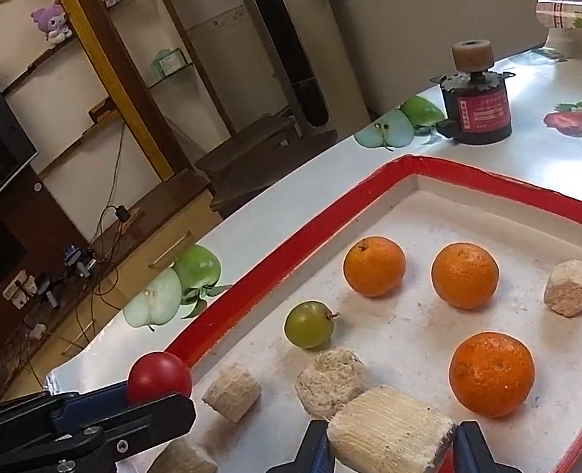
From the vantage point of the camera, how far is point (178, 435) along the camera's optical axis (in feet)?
0.514

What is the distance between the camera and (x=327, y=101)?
193.5cm

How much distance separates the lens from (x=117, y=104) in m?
1.779

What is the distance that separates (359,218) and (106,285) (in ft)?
5.201

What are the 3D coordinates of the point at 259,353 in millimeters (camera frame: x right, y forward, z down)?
(-20, 242, 70)

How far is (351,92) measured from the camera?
6.521 feet

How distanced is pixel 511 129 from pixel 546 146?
0.144ft

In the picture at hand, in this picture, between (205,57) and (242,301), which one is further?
(205,57)

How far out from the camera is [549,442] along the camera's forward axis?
0.126 m

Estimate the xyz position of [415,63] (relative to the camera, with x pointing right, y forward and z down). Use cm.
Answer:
(52.6, 173.7, -83.6)

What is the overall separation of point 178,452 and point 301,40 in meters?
1.857

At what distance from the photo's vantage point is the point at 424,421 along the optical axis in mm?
100

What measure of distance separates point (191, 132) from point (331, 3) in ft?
3.151

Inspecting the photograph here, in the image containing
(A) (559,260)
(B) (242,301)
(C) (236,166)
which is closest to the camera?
(A) (559,260)

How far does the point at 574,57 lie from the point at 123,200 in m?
2.010

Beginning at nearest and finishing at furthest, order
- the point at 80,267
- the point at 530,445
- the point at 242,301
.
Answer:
the point at 530,445, the point at 242,301, the point at 80,267

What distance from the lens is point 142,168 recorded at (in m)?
2.006

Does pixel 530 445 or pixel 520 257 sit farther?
pixel 520 257

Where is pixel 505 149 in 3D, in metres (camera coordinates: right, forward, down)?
(0.176, 0.310, -0.082)

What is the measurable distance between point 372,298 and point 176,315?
162mm

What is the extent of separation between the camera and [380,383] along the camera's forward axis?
0.615 feet

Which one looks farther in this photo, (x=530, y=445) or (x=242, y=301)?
(x=242, y=301)

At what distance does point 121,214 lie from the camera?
71.43 inches
